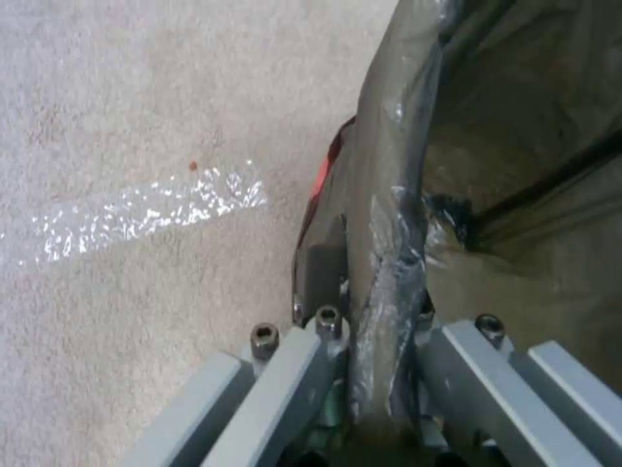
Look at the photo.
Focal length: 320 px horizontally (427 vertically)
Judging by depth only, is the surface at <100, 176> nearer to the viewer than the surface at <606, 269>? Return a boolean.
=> false
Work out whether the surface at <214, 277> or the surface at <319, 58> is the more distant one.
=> surface at <319, 58>
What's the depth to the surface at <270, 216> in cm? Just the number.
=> 34.2
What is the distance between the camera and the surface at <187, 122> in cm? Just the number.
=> 34.9
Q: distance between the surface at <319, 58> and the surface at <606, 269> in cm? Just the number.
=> 33.2
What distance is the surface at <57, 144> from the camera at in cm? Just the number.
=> 31.3
